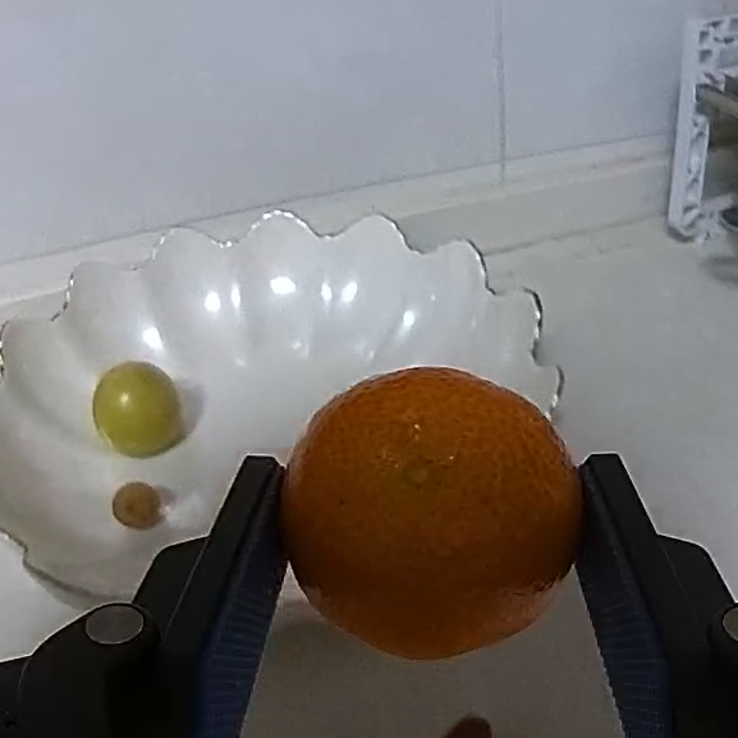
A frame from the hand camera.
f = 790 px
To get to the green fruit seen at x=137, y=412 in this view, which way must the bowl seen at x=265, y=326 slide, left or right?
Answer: left
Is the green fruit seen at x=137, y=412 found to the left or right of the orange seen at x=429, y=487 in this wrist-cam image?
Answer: left
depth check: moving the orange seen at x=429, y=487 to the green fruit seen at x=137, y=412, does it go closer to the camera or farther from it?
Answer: farther
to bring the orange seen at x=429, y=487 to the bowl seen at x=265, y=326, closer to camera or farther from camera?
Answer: farther
